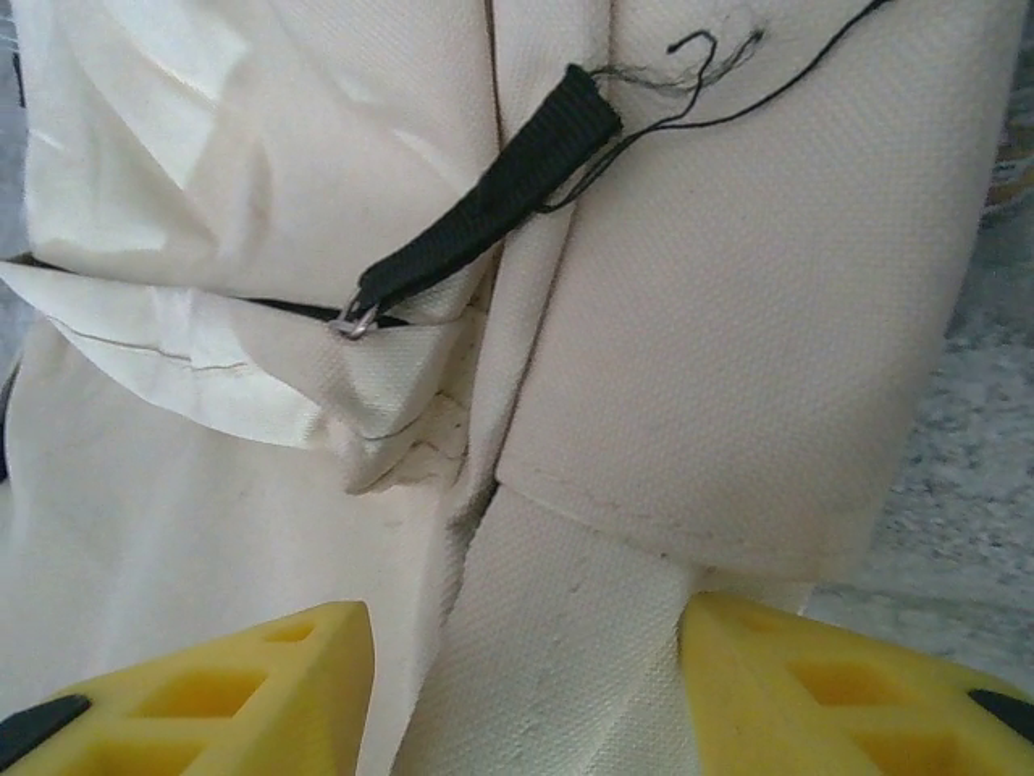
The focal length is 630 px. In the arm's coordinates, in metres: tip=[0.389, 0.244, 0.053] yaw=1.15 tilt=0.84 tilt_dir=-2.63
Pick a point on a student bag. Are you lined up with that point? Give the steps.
Student bag: at (760, 324)
Spot straight below the gripper: (526, 627)
Offset right in the image ≈ 0.034 m
Offset up in the image ≈ 0.042 m
Image right, in the arm's axes = (cos(yaw), sin(yaw)) = (cos(1.15), sin(1.15)) = (0.408, 0.913)
Image up, in the arm's axes = (-sin(yaw), cos(yaw)) = (-0.913, 0.408)
Move = offset right * image right + offset up * image up = 0.034 * (0.408, 0.913) + 0.042 * (-0.913, 0.408) = (-0.024, 0.048) m
Goal = tip + move = (0.389, 0.244) + (-0.024, 0.048) = (0.365, 0.292) m
Length of the move = sqrt((-0.024)^2 + 0.048^2) = 0.054 m
Lined up (within 0.02 m)? 0.054 >= 0.02, so no
